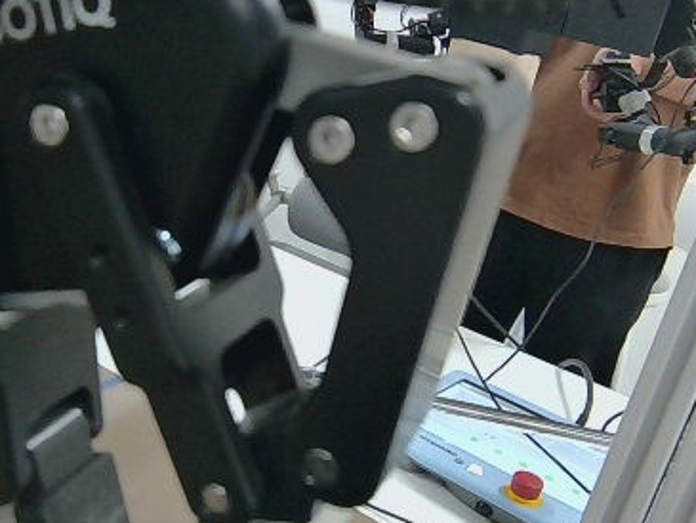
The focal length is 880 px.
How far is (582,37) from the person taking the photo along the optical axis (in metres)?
1.08

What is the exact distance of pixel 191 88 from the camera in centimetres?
11.9

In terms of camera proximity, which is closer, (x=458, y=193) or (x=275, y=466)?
(x=458, y=193)

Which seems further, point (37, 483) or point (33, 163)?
point (37, 483)

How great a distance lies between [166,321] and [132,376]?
0.01 meters

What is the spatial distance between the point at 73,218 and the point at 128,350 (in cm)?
2.1

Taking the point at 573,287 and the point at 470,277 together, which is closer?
the point at 470,277

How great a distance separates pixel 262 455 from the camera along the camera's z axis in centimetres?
13.4

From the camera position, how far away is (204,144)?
0.399ft

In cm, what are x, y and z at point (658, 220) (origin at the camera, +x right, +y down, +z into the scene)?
(52.6, -6.9, 154.2)

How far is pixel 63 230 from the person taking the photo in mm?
127

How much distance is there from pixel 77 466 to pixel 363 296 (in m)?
0.07

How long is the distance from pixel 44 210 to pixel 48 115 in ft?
0.05

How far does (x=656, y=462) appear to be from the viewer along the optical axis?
18.91 inches

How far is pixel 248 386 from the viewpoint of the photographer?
0.494 ft

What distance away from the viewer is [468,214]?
0.11 m

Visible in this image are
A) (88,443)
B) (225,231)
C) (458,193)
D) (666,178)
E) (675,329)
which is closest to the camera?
(458,193)

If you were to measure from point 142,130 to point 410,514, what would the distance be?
739 mm

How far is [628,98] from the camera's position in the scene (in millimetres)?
1420

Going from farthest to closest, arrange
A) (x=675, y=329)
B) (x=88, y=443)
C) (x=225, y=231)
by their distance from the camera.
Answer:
(x=675, y=329)
(x=88, y=443)
(x=225, y=231)

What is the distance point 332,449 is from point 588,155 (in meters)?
1.46

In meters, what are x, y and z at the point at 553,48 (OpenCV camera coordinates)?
(0.352, -0.365, 1.556)

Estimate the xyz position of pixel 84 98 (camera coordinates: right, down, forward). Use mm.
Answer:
(-36, -22, 120)
